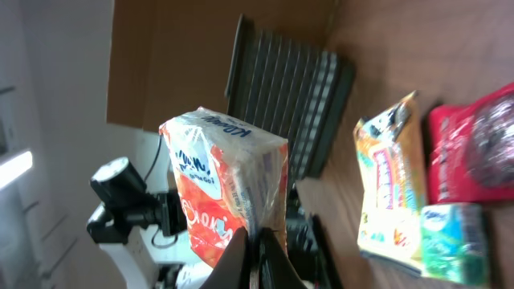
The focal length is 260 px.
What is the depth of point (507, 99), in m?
0.210
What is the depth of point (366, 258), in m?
0.414
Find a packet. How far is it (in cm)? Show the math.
Position in the image: (388, 135)
Endpoints: (387, 109), (393, 259)
Apparent size = sqrt((393 - 387)^2 + (259 - 109)^2) = 150 px
Actual size: about 19.1 cm
Depth = focal length * actual size / apparent size = 260 * 19.1 / 150 = 33.1 cm
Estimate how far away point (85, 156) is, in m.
2.467
